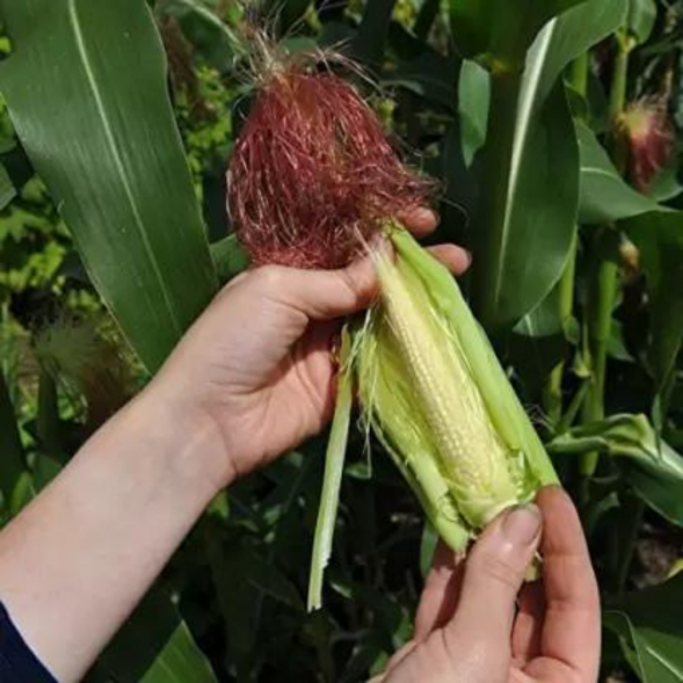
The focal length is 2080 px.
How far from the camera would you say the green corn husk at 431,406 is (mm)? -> approx. 995 mm
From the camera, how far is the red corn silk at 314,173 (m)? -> approx. 0.988 m
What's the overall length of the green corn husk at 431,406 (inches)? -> approx. 6.2 in
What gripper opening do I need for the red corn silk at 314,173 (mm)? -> approx. 92 mm
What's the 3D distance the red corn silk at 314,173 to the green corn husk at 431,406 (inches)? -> approx. 4.9 in
